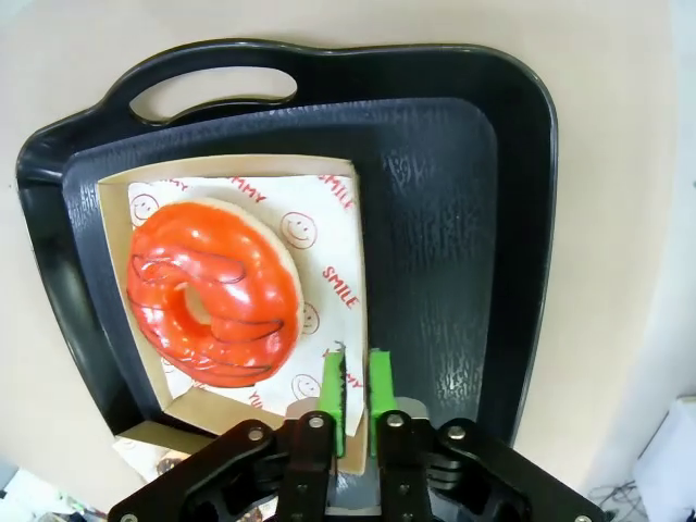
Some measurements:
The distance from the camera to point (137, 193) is 6.7 in.
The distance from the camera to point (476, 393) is 8.3 in.
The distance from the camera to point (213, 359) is 6.4 in.
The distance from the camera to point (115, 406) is 9.9 in.
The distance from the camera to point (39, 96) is 7.0 in.
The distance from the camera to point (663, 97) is 5.2 in.
